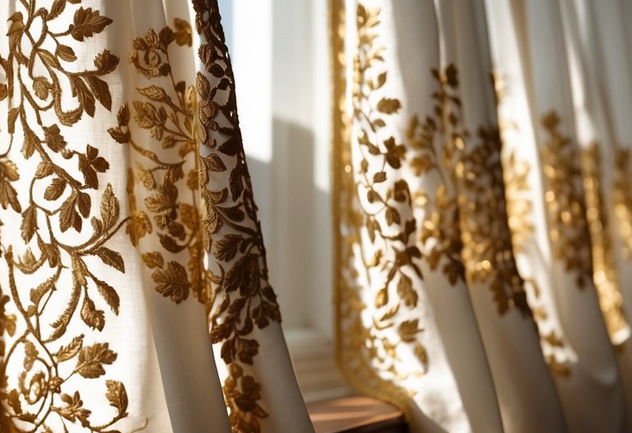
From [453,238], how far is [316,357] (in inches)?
15.8

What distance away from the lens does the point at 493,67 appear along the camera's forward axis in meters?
1.95

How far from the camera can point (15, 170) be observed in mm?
1042

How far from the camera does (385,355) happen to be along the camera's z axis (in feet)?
5.54

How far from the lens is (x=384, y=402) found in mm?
1686

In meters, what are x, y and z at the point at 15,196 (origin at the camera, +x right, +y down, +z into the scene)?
(-0.34, -0.02, 1.04)

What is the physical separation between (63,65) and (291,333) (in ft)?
3.01

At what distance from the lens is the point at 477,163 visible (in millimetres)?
1721

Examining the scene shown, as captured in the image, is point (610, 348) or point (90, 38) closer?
point (90, 38)

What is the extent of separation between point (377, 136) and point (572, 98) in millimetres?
712

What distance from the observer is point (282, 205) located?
1.89 m

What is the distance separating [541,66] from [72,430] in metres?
1.44

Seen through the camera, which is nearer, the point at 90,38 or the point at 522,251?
the point at 90,38

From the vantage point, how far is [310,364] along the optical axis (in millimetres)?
1830

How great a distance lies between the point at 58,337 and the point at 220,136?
32 centimetres

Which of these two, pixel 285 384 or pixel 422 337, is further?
pixel 422 337

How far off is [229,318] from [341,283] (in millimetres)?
537

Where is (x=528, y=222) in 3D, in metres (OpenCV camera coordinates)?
(0.48, 0.01, 2.04)

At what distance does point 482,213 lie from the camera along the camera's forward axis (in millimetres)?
1725

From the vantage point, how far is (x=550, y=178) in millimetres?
2068

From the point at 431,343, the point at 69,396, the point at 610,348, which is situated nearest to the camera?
the point at 69,396

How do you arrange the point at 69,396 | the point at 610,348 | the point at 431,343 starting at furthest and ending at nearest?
the point at 610,348, the point at 431,343, the point at 69,396

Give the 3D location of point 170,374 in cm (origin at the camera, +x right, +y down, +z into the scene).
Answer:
(-17, 19, 108)
